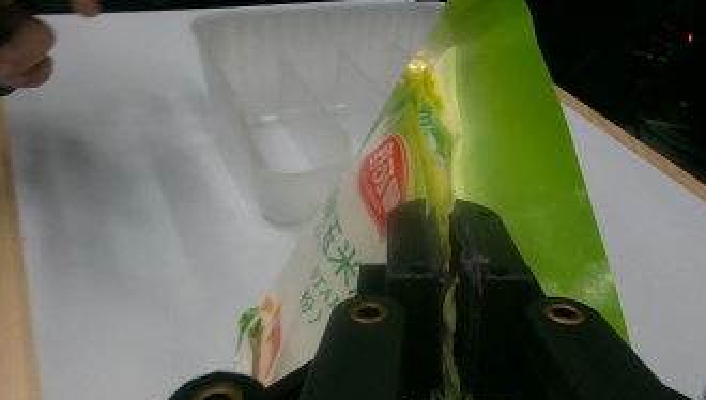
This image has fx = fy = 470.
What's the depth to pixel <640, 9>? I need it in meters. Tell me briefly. Along the camera's viewing axis, pixel <640, 9> is 1.340 meters out.
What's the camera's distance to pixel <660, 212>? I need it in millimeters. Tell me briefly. From the viewpoint of this photo, pixel <660, 212> is 378 millimeters away.
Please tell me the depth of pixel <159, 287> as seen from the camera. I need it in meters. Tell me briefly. Relative to the camera, pixel <159, 287> sits at a depth of 0.278 meters.
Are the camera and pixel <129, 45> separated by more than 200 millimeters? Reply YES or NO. YES
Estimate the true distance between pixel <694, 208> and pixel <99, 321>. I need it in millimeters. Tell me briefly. Pixel <694, 208> and pixel <99, 321> are 460 millimeters apart.
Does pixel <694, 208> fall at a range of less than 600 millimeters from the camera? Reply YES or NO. YES
